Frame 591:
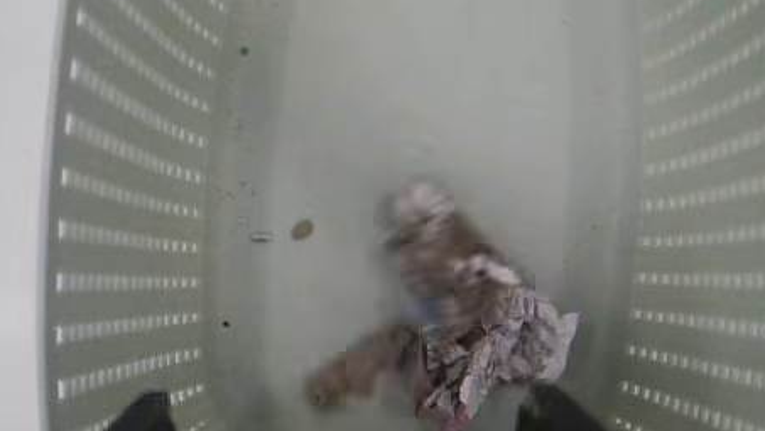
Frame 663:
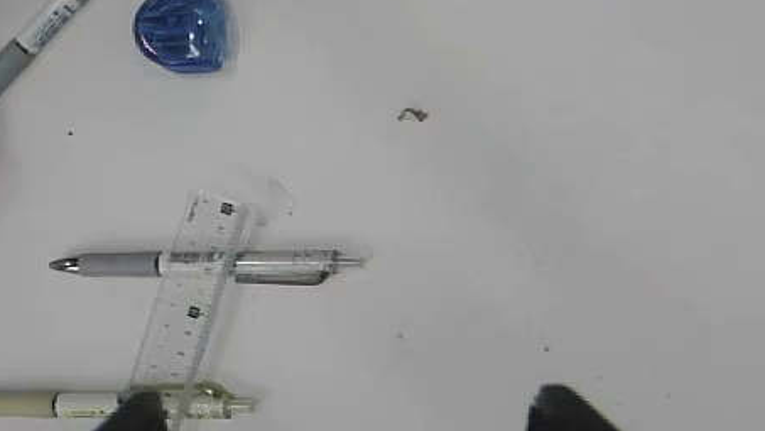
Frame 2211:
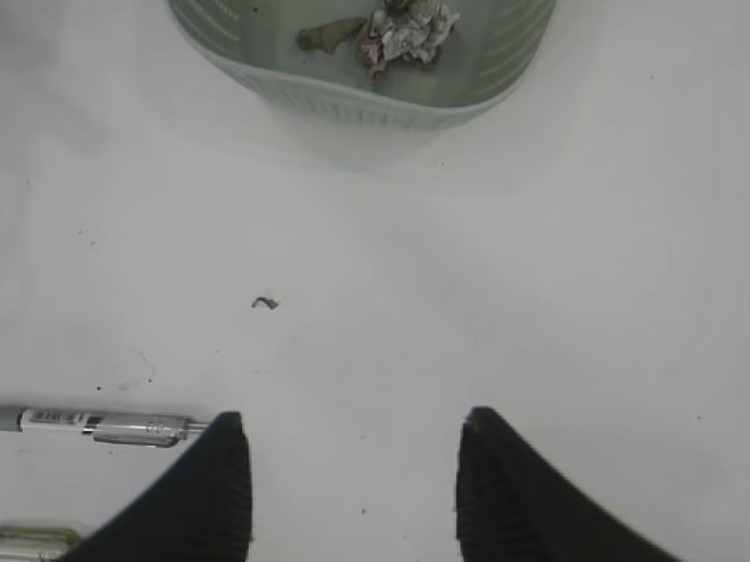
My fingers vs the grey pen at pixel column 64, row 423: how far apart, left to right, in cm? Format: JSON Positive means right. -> {"right_cm": -14.1}
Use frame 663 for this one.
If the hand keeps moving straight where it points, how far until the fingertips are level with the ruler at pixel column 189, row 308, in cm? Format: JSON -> {"estimate_cm": 23.7}
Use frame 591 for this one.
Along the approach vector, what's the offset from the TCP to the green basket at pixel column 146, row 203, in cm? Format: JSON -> {"estimate_cm": 10.2}
